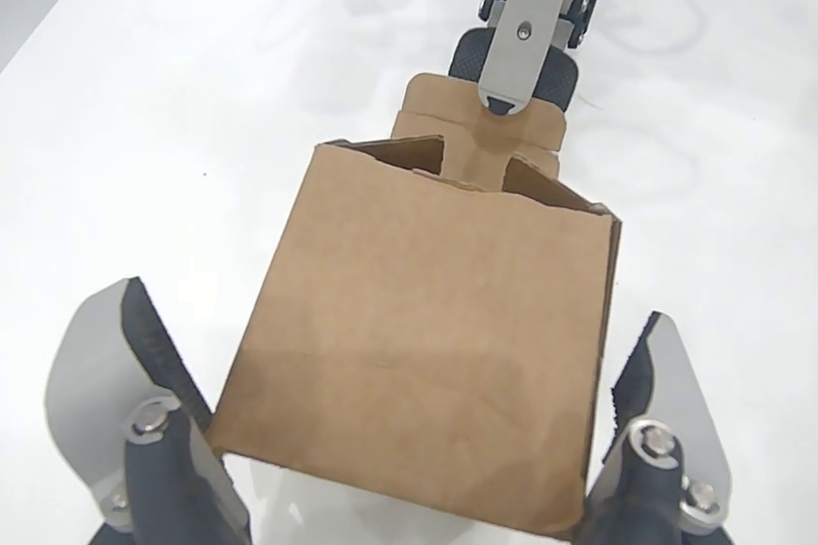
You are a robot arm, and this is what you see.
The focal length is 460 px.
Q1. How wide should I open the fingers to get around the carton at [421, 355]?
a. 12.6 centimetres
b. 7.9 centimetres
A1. b

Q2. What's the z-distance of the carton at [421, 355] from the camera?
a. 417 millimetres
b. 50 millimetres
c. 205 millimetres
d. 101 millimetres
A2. d

